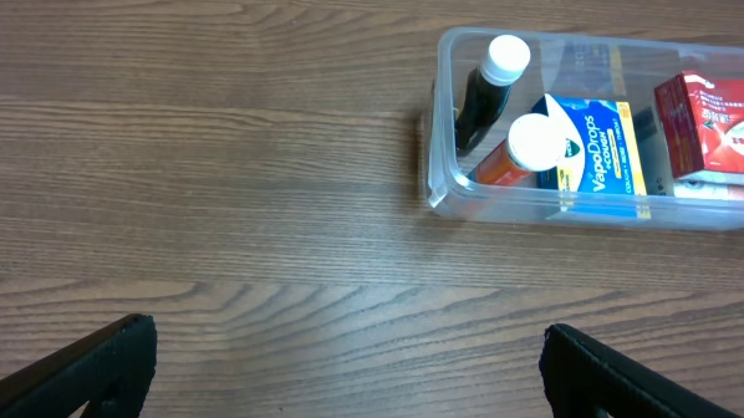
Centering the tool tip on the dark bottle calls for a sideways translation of 4 inches right.
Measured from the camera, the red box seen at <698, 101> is 13 inches away.
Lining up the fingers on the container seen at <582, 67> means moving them 8 inches right and 1 inch up.
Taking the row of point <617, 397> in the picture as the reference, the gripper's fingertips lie above it.
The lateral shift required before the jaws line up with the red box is 11 inches right.
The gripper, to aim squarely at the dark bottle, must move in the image up.
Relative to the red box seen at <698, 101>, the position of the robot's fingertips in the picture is lower.
